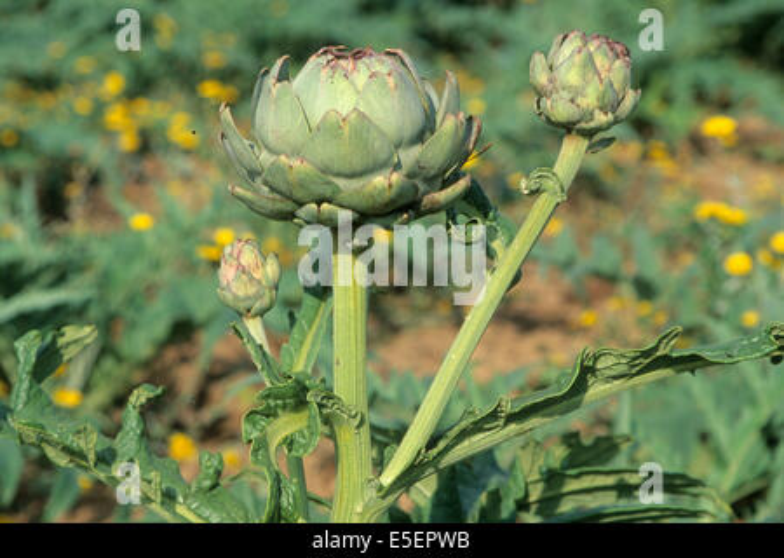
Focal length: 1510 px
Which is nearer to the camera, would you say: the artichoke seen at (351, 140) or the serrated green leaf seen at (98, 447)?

The artichoke.

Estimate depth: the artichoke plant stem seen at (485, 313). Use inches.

25.1 in.

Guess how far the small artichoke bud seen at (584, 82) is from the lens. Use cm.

63.0 cm.

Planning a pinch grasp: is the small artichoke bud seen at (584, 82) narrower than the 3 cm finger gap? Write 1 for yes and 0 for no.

0

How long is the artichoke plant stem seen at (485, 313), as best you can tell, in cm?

16.9 cm.

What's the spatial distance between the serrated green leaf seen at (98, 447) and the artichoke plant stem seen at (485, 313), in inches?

7.4 in.

